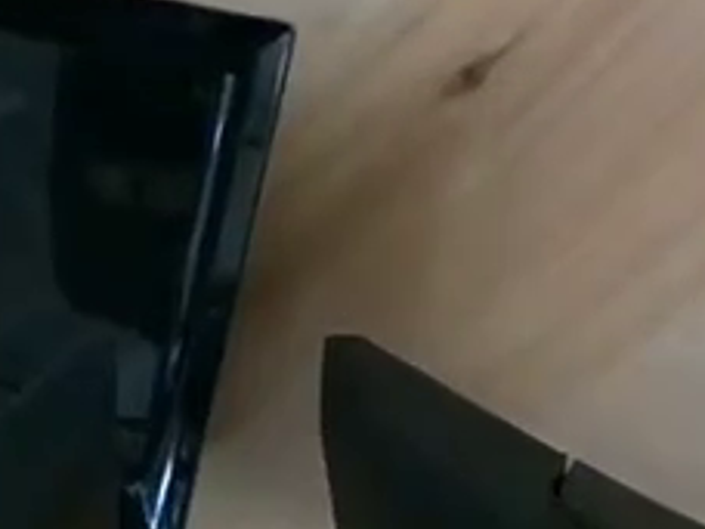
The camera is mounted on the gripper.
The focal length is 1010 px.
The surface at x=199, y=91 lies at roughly 4.2 in from the camera.
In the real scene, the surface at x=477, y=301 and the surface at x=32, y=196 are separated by 2.0 in, point to point.
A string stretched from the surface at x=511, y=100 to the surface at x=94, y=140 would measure 1.7 in.
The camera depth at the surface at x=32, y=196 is 4.3 in.
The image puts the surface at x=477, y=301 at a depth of 4.5 in.
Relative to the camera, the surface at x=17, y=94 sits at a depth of 4.2 in.
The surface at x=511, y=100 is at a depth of 4.3 in.
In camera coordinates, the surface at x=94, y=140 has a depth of 4.3 in.
